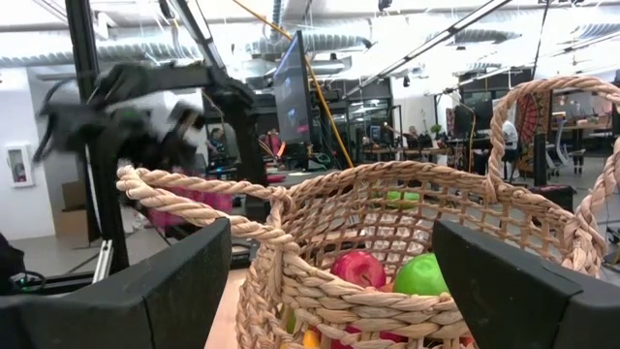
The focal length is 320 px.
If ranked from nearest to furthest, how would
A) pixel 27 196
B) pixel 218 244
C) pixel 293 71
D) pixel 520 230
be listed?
pixel 218 244, pixel 520 230, pixel 293 71, pixel 27 196

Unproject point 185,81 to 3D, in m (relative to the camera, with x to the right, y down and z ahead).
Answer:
(-0.220, -0.172, 0.565)

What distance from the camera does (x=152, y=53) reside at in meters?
4.328

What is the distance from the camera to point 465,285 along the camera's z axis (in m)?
0.090

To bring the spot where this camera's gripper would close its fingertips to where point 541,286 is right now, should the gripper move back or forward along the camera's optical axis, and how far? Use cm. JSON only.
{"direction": "back", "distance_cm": 4.4}

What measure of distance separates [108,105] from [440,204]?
489 millimetres

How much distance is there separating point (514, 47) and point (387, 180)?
20.850ft

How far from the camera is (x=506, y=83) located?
211.30 inches

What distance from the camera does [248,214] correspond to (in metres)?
0.754

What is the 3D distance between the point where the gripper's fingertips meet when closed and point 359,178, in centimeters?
29.4

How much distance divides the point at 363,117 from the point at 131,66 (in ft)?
18.100

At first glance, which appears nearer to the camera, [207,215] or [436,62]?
[207,215]

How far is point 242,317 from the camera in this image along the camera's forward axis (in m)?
0.275

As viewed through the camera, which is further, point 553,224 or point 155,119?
point 155,119

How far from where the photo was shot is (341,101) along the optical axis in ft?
18.735

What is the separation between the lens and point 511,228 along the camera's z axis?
0.346m

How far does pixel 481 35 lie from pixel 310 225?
5.927 meters

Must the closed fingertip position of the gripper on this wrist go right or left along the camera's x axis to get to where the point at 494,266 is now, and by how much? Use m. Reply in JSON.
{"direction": "right", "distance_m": 0.036}

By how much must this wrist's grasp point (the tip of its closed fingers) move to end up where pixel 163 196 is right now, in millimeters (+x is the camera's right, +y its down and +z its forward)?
(-87, -8, 57)

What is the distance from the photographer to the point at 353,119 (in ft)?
18.919

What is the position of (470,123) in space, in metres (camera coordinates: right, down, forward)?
(2.409, -0.795, 4.638)

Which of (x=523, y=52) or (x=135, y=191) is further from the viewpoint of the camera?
(x=523, y=52)

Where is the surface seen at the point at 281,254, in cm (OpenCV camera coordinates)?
(-1.7, 5.1, 20.7)

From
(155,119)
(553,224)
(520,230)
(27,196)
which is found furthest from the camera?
(27,196)

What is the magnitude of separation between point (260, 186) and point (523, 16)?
640.6 cm

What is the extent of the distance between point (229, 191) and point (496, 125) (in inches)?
10.48

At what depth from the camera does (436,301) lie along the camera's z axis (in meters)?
0.160
